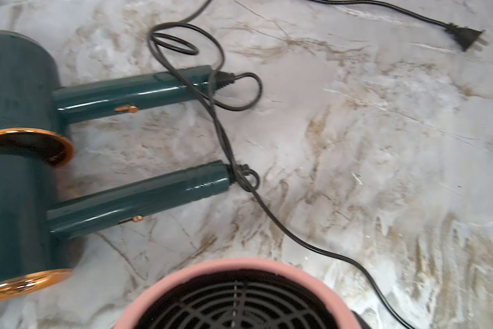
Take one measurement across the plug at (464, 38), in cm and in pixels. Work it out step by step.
Actual size ≈ 6.1 cm
Edges: (449, 35), (487, 44)
Apparent size = sqrt((487 - 449)^2 + (44 - 35)^2) = 39 px
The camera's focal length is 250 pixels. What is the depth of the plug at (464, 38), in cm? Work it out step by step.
Distance = focal length * actual size / apparent size = 250 * 6.1 / 39 = 39.1 cm
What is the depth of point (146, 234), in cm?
26.5
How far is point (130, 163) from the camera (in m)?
0.284
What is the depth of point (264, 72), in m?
0.332
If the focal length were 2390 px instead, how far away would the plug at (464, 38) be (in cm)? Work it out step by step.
Distance = focal length * actual size / apparent size = 2390 * 6.1 / 39 = 373.8 cm
